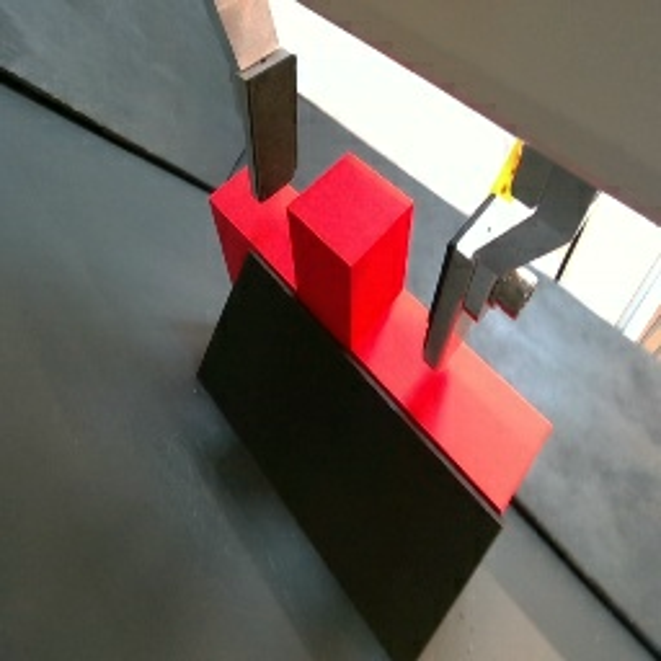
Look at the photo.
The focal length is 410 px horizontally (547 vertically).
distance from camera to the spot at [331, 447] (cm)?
14.3 centimeters
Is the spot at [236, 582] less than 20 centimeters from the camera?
Yes
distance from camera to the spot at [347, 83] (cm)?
61.8 centimeters
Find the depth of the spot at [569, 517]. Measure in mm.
310 millimeters
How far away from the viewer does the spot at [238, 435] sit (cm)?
16.4 centimeters
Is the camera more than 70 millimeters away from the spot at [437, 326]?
Yes
